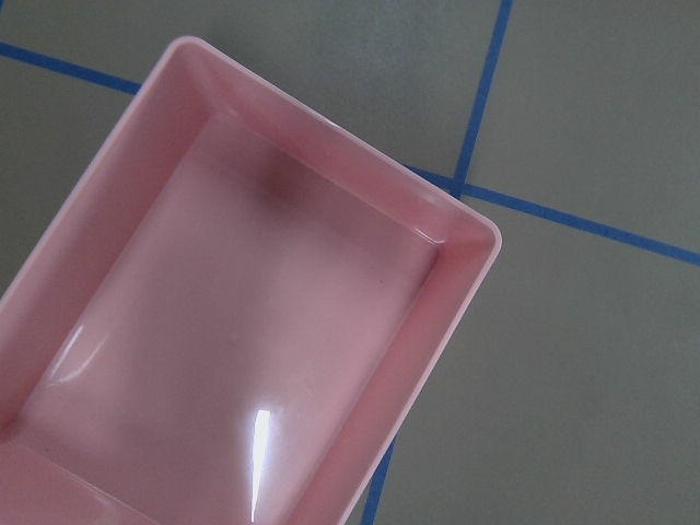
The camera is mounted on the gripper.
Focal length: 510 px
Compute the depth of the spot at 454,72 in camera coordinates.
The spot at 454,72 is at a depth of 43.8 cm.
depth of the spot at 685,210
As far as I can tell, the spot at 685,210 is 45.0 cm from the camera.
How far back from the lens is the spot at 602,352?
Relative to the camera, the spot at 602,352 sits at a depth of 43.6 cm.
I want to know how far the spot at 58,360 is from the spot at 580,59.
distance from the spot at 58,360 to the spot at 580,59 is roughly 50.7 cm
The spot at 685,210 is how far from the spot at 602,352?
Straight-line distance, the spot at 602,352 to the spot at 685,210: 14.9 cm.
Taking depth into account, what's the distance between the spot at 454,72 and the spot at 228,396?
The actual distance between the spot at 454,72 and the spot at 228,396 is close to 33.2 cm.
